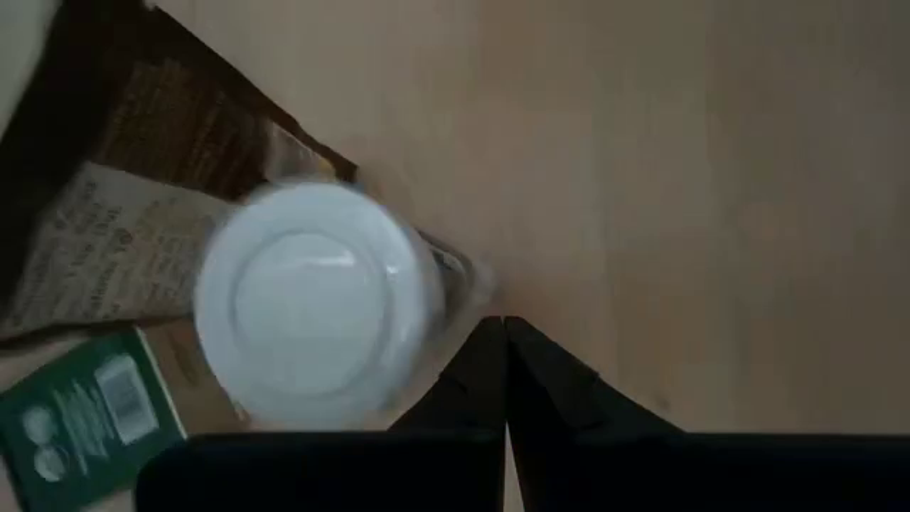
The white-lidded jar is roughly 5 cm across.
